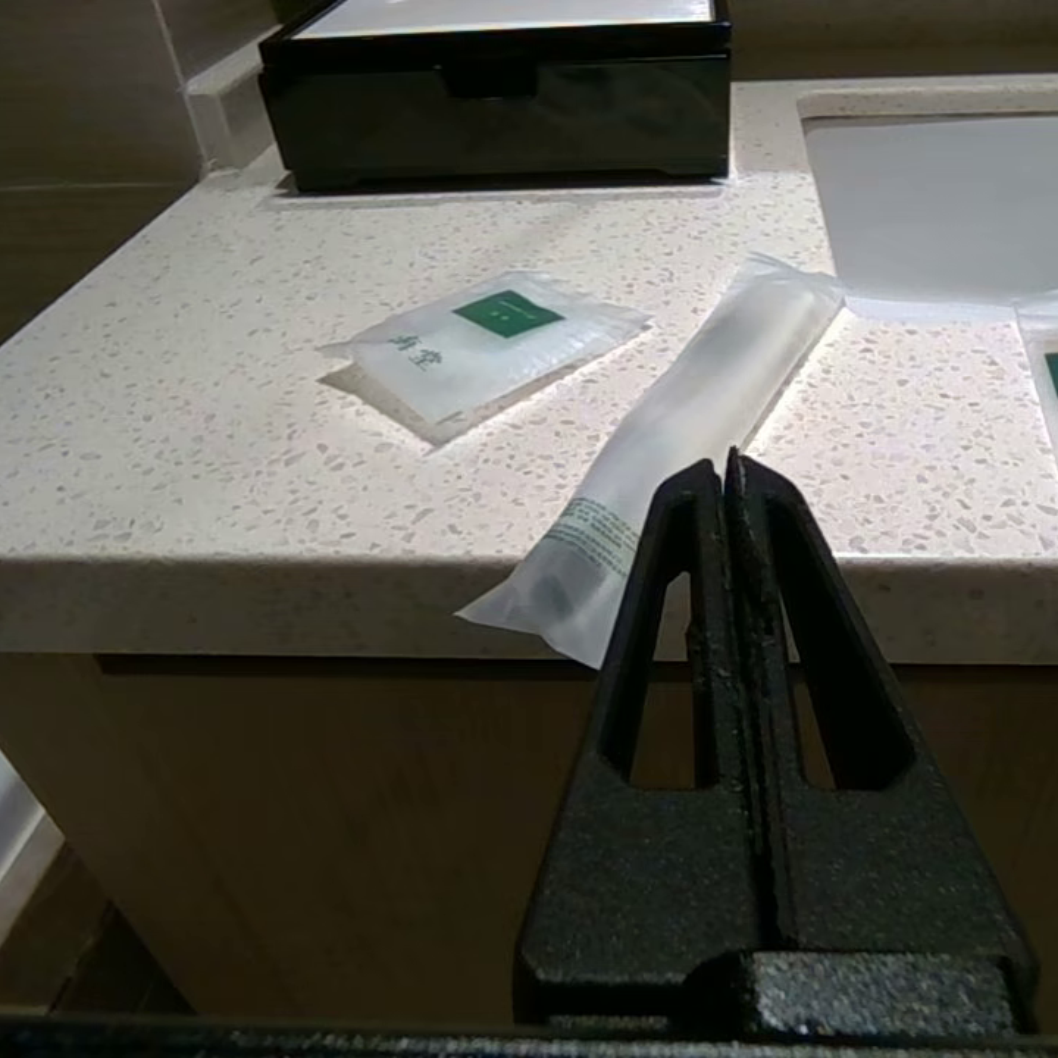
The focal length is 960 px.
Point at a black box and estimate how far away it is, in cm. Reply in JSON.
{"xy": [556, 105], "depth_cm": 43.6}
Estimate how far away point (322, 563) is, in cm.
25.4
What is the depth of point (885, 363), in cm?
31.8
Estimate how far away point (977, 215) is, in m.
0.604
